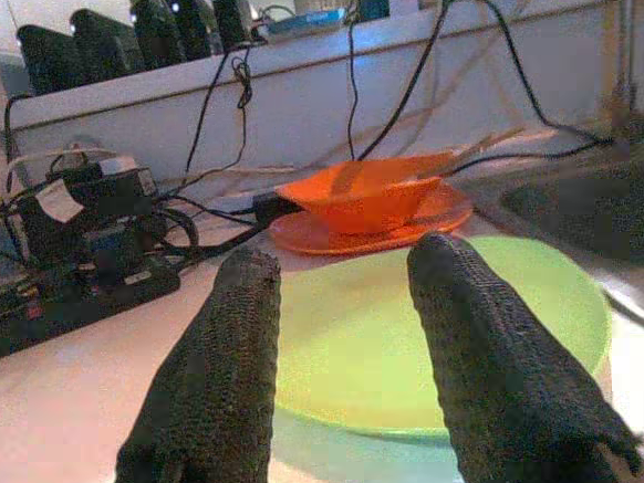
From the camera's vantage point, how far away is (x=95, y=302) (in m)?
0.41

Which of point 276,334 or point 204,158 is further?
point 204,158

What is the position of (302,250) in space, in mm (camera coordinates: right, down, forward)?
(-20, 9, 453)

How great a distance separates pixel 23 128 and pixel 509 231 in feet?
2.21

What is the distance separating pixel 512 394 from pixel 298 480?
165 millimetres

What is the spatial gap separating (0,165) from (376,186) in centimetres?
53.7

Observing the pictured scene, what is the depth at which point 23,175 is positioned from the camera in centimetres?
63.9

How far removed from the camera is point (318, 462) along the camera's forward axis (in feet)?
0.66

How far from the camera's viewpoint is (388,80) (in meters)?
0.61

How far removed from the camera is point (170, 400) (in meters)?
0.06

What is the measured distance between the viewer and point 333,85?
0.62m

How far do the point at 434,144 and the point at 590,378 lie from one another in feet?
2.05

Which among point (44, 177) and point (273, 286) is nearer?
point (273, 286)

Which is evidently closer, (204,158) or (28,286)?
(28,286)

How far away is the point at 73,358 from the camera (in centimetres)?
35.6

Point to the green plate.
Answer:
(361,337)

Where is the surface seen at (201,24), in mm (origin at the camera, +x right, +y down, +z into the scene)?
(-176, -318, 645)

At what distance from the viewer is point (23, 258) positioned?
0.57m
